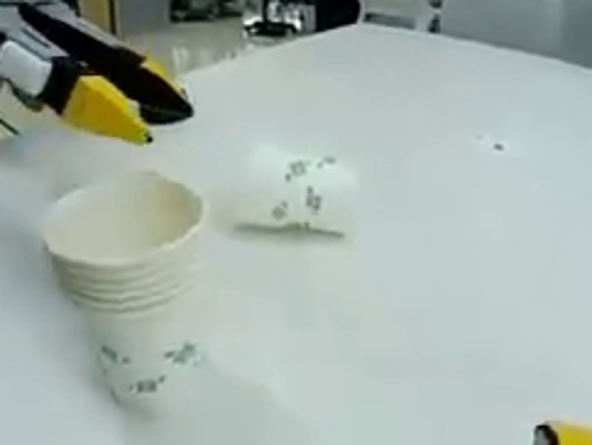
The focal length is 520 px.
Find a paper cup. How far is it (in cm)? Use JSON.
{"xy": [289, 191], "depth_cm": 36.5}
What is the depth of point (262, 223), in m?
0.385
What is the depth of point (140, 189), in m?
0.248
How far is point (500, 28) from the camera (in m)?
1.011
